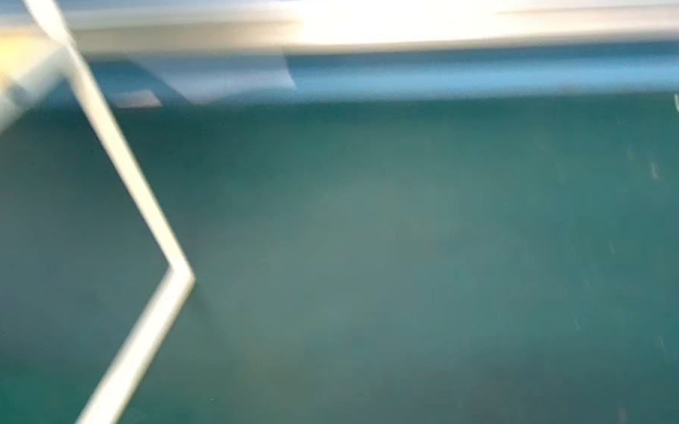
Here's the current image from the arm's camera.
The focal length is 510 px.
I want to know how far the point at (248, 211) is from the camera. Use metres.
0.382
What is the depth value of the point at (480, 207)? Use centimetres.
35.7
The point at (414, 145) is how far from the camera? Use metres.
0.418
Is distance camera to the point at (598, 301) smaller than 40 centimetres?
Yes
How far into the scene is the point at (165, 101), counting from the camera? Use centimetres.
51.3
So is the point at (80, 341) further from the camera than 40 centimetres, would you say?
No
